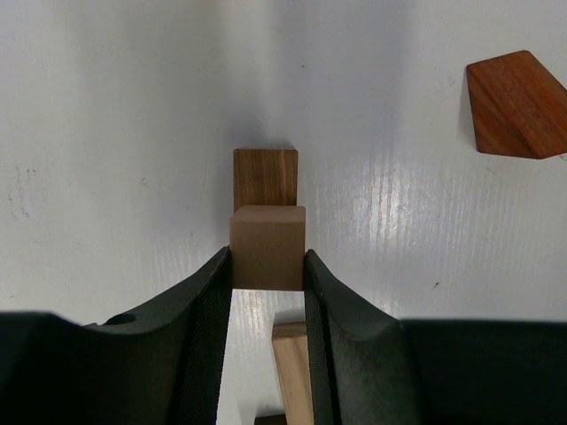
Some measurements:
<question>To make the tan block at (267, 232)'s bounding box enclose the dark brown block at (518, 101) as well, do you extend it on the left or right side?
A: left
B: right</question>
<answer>B</answer>
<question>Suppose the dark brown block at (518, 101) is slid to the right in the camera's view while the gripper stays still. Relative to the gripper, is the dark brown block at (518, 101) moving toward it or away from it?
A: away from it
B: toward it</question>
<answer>A</answer>
